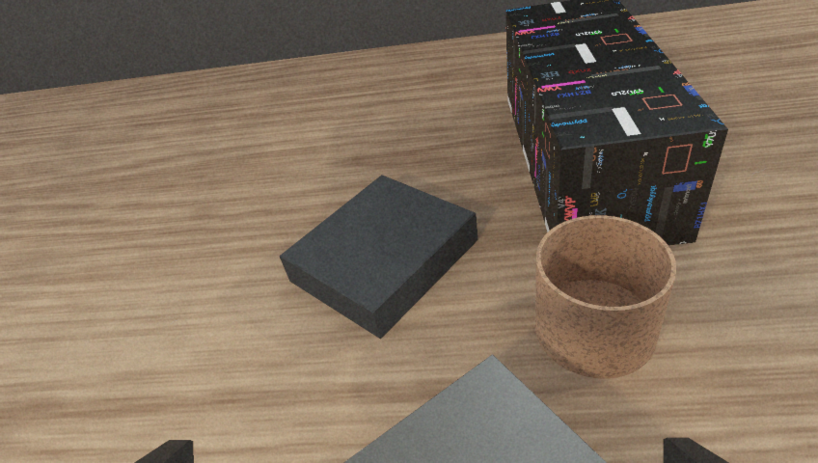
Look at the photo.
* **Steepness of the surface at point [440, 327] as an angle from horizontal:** 0 deg
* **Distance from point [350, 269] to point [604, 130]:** 159 mm
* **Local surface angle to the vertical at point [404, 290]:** 1 deg
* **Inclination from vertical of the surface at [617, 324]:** 0 deg
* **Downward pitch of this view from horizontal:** 42 deg
